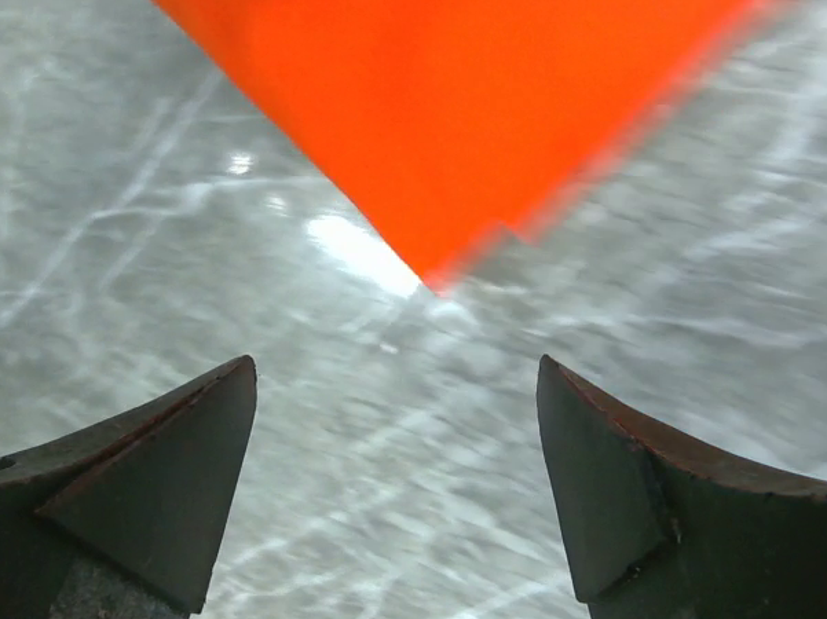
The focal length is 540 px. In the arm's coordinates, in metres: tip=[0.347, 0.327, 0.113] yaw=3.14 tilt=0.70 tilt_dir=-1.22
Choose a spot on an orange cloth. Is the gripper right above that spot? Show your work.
Orange cloth: at (452, 101)
Going straight down, the gripper lands at: (464, 299)
Error right in the image ≈ -0.006 m
Error up in the image ≈ 0.084 m
Image right, in the arm's axes = (cos(yaw), sin(yaw)) = (cos(3.14), sin(3.14)) = (-1.000, 0.002)
Image up, in the arm's axes = (-sin(yaw), cos(yaw)) = (-0.002, -1.000)
Move = error right · image right + error up · image up = -0.006 · (-1.000, 0.002) + 0.084 · (-0.002, -1.000) = (0.006, -0.084) m
Target = tip + move = (0.347, 0.327) + (0.006, -0.084) = (0.353, 0.243) m
Length of the move = √(0.006² + (-0.084)²) = 0.084 m
Lined up (within 0.02 m)? 0.084 ≥ 0.02, so no
